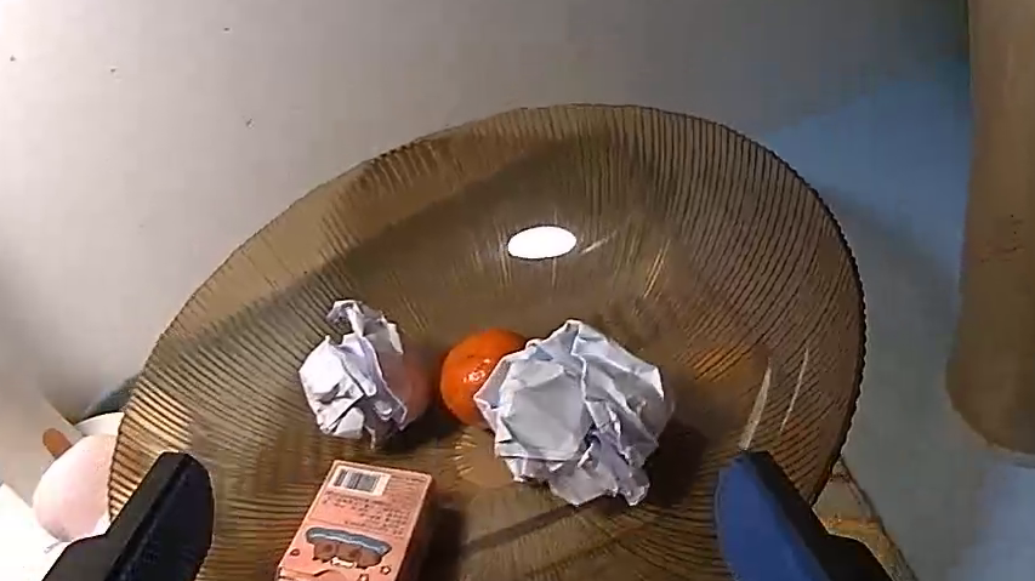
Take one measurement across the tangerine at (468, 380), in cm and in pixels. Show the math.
Real size ≈ 3.9 cm
Edge pixels: (450, 414), (496, 328)
Size in pixels = √((496 - 450)² + (414 - 328)²) = 98 px
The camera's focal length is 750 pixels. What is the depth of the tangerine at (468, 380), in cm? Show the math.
Depth = focal length · real size / size in pixels = 750 · 3.9 / 98 = 29.8 cm
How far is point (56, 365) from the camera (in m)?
0.381
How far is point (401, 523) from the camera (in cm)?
24.9
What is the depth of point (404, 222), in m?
0.365
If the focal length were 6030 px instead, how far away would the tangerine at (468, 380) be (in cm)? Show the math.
Depth = focal length · real size / size in pixels = 6030 · 3.9 / 98 = 240.0 cm
